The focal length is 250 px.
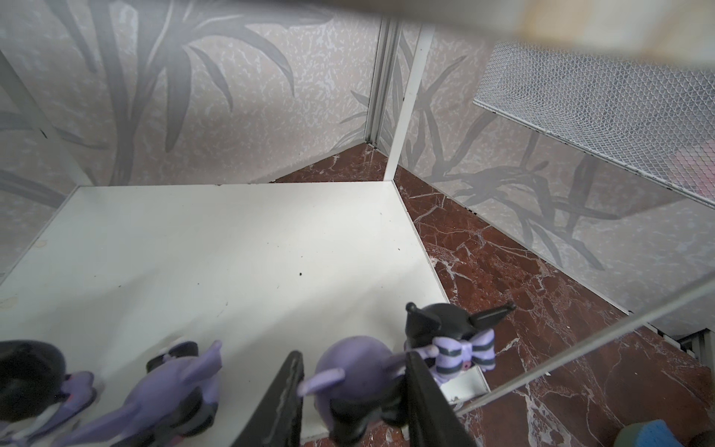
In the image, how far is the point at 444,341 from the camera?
0.110 meters

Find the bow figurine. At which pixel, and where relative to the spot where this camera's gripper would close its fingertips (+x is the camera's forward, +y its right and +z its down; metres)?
(452, 343), offset (0.015, 0.043, -0.002)

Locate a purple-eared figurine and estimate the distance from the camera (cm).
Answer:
[174,377], 10.5 cm

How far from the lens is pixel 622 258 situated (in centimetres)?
44.5

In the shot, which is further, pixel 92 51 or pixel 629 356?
pixel 629 356

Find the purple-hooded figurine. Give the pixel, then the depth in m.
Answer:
(348, 377), 0.084 m

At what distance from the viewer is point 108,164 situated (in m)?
0.347

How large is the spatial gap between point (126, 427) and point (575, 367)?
0.467 metres

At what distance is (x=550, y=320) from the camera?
1.250ft

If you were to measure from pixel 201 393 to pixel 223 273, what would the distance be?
0.300 feet

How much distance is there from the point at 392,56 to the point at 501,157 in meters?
0.327

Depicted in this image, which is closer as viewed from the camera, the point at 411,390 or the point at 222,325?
the point at 411,390

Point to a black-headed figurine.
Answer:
(31, 372)

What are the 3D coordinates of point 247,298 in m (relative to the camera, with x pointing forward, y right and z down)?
(0.171, -0.074, 0.048)

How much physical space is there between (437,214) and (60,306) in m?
0.499

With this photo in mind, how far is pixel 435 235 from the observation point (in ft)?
1.540

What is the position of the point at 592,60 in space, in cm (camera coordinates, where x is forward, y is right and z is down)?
(37.1, 35.0, -22.5)

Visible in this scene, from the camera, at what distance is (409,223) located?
0.241m

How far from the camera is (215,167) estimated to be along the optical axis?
0.458 m

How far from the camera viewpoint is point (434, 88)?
1.831ft
